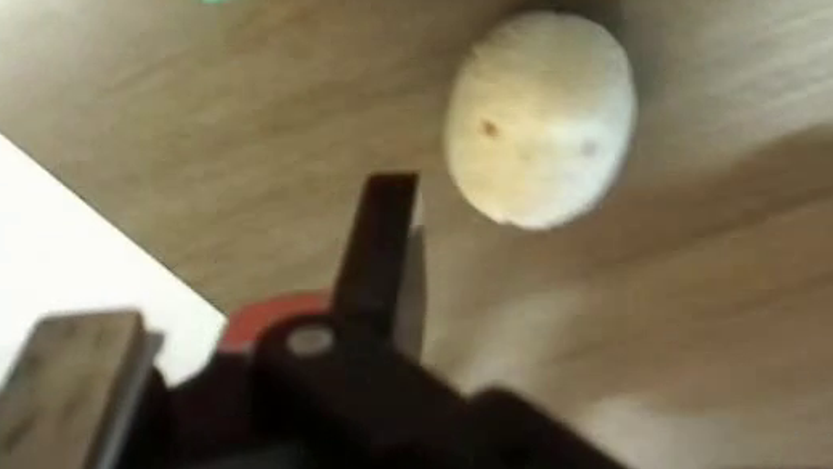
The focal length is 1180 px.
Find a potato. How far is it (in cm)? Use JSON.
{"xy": [541, 118], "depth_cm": 25.1}
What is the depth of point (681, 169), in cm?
29.2
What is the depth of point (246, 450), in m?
0.103
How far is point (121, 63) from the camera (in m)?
0.277
